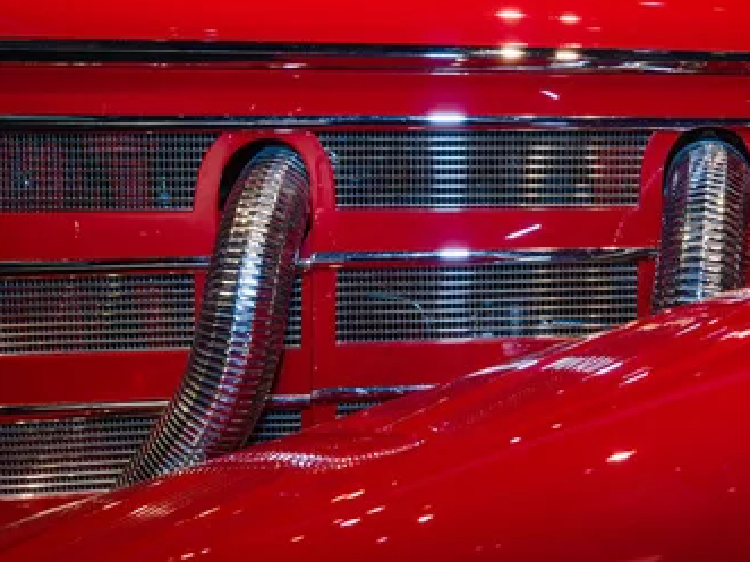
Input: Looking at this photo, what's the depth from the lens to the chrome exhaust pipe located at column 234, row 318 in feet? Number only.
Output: 6.8
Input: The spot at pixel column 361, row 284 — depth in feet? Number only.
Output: 7.3
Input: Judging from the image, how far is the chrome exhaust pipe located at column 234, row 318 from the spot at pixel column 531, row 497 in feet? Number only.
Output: 2.2
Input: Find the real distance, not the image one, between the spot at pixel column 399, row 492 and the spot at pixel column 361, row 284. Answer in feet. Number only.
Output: 2.3
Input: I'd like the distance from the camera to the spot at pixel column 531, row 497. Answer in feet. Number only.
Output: 4.9
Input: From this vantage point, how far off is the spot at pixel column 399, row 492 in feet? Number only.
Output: 5.0
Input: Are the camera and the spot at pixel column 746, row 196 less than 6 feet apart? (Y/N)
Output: N
